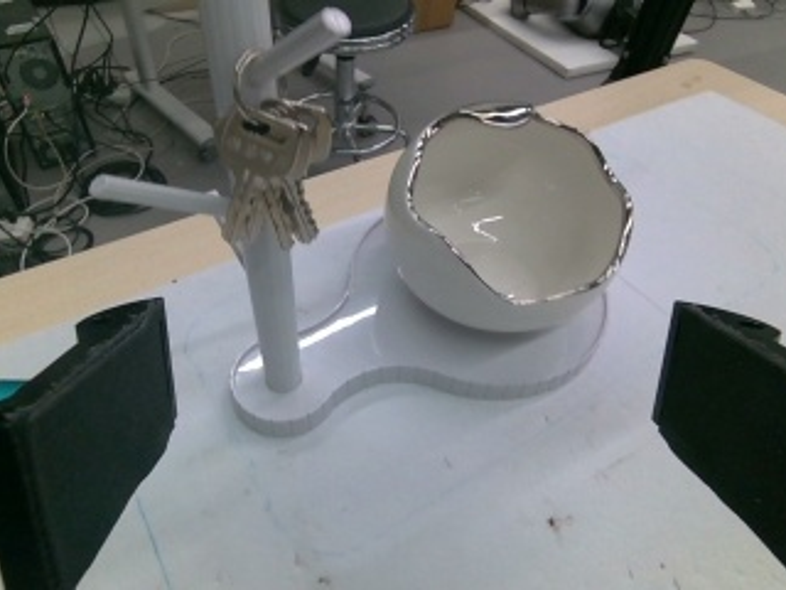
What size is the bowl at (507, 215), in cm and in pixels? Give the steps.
True size ≈ 12.7 cm
Edges: (399, 164), (612, 277)
Apparent size = √((612 - 399)² + (277 - 164)²) = 241 px
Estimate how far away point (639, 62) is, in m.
1.230
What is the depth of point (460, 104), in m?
1.824
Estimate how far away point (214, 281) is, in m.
0.360
